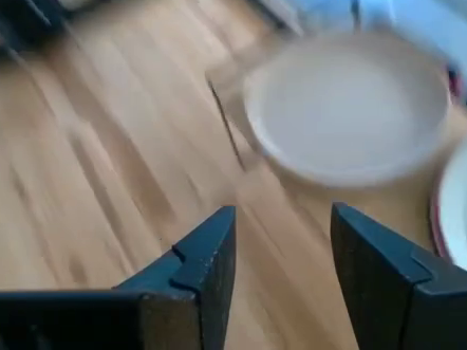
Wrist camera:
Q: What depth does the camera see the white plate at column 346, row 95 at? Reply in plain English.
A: The distance from the camera to the white plate at column 346, row 95 is 13.3 inches.
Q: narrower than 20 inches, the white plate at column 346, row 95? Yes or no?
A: yes
